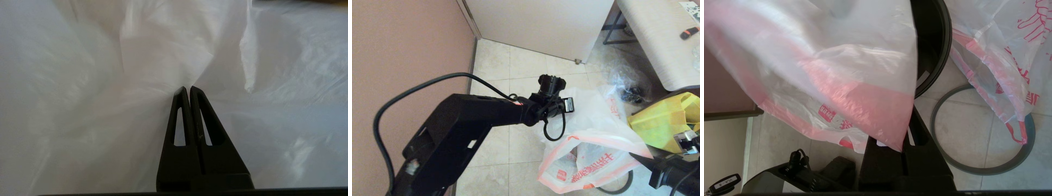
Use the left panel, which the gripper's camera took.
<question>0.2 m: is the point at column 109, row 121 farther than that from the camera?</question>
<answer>nope</answer>
